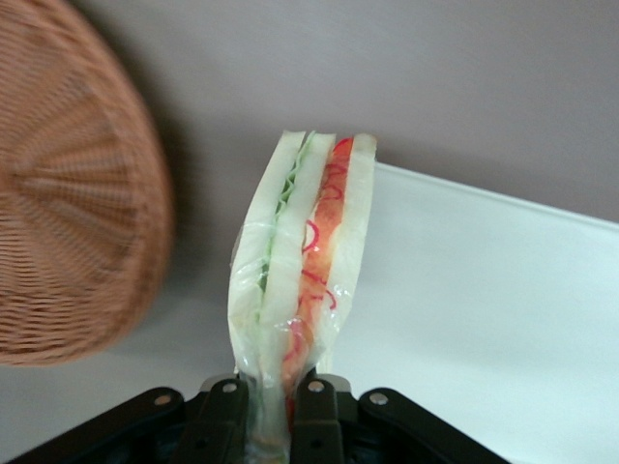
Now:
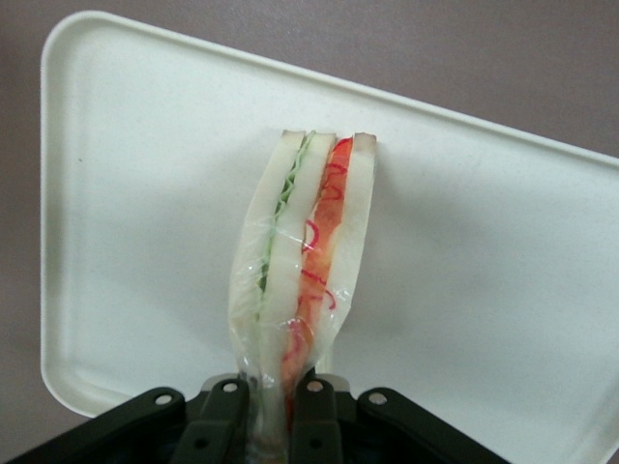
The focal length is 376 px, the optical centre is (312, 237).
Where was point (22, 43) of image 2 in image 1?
hidden
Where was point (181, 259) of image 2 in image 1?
[385, 316]
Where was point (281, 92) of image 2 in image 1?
[483, 204]
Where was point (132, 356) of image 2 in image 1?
hidden
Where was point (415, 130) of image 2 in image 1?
[576, 229]
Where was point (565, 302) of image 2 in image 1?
out of view
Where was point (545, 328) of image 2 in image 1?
out of view
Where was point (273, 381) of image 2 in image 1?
moved
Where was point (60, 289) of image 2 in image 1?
hidden
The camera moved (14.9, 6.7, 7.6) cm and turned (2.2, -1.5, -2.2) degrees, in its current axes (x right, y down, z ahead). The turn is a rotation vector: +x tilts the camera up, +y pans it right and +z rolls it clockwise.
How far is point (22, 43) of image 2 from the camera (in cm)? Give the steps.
In image 1: hidden, so can't triangulate
Depth ≈ 20.4 cm
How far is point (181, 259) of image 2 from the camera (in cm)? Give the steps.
In image 1: (385, 316)
Lens distortion: small
With the camera's turn undone = (385, 316) rotated by (-2.2, 1.5, 2.2) degrees = (393, 335)
Shift in x = 393 − 181 = 212 px
Pixels from centre = 393 − 312 = 81 px
Depth = (focal length × move right − pixels from centre × move ahead) ÷ shift = (376 × 14.9 − 81 × 7.6) ÷ 212 = (5602.4 − 615.6) ÷ 212 = 4986.8 ÷ 212 = 23.5 cm
